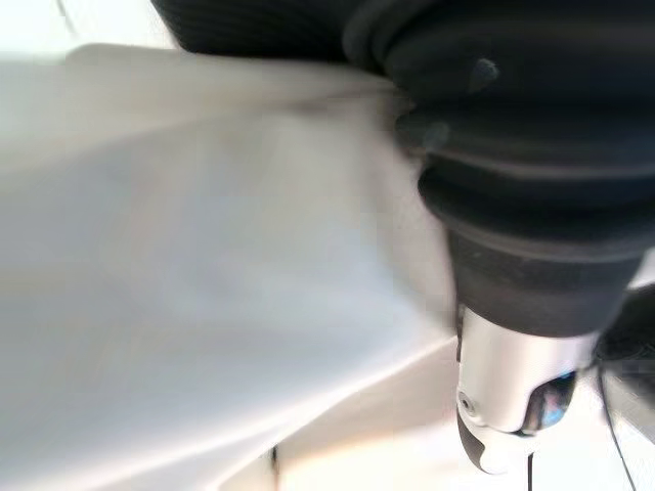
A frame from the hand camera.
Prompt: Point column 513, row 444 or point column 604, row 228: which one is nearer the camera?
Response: Point column 604, row 228.

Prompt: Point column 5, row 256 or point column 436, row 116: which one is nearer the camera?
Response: Point column 436, row 116.

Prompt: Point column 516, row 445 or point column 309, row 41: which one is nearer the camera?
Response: Point column 309, row 41.

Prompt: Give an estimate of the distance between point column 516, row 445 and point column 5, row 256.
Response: 19.6 centimetres.

